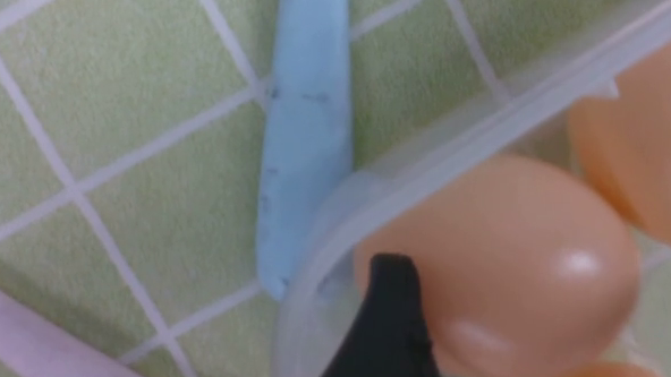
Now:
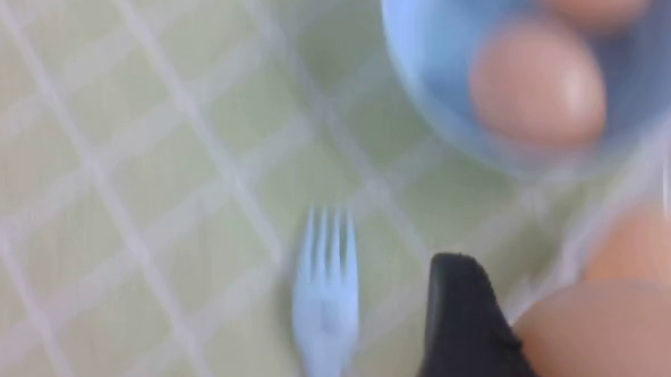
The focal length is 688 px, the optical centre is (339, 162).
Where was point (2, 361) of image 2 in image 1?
out of view
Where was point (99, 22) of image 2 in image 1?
out of view
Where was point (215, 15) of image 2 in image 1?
out of view
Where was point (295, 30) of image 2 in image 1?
out of view
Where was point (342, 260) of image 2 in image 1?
out of view
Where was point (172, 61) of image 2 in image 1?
out of view
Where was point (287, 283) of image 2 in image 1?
out of view
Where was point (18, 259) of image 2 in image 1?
out of view
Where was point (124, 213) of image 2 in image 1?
out of view
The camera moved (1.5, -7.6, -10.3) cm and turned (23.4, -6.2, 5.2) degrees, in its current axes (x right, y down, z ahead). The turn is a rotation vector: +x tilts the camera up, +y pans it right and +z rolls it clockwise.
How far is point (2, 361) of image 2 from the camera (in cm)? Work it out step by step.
Same point in image 1: out of view, so can't triangulate
Estimated depth ≈ 30.3 cm
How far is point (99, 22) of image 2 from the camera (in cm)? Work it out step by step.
Same point in image 1: out of view, so can't triangulate
Estimated depth ≈ 33.9 cm
